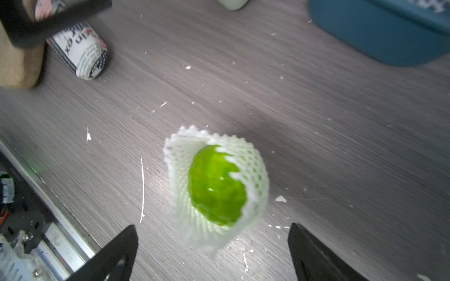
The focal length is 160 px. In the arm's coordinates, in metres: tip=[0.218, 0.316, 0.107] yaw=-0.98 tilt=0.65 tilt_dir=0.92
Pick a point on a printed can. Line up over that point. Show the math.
Printed can: pixel (80, 55)
Where the gripper would land: (237, 200)
Offset right in the image ≈ -0.196 m
Offset up in the image ≈ 0.168 m
Image right, in the arm's axes = (cos(yaw), sin(yaw)) = (cos(-0.98), sin(-0.98)) = (0.557, -0.830)
Image up, in the arm's axes = (-sin(yaw), cos(yaw)) = (0.830, 0.557)
Move = offset right × image right + offset up × image up = -0.196 × (0.557, -0.830) + 0.168 × (0.830, 0.557) = (0.030, 0.256) m
Goal = tip + move = (0.218, 0.316) + (0.030, 0.256) = (0.248, 0.572) m
Distance to move = √(0.030² + 0.256²) = 0.258 m
Lined up already (within 0.02 m)? 0.258 ≥ 0.02, so no
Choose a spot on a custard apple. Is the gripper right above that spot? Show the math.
Custard apple: pixel (216, 185)
Where the gripper would land: (237, 200)
Offset right in the image ≈ -0.005 m
Offset up in the image ≈ 0.024 m
Image right, in the arm's axes = (cos(yaw), sin(yaw)) = (cos(-0.98), sin(-0.98)) = (0.557, -0.830)
Image up, in the arm's axes = (-sin(yaw), cos(yaw)) = (0.830, 0.557)
Move = offset right × image right + offset up × image up = -0.005 × (0.557, -0.830) + 0.024 × (0.830, 0.557) = (0.017, 0.018) m
Goal = tip + move = (0.218, 0.316) + (0.017, 0.018) = (0.235, 0.334) m
Distance to move = √(0.017² + 0.018²) = 0.025 m
Lined up (within 0.02 m)? 0.025 ≥ 0.02, so no
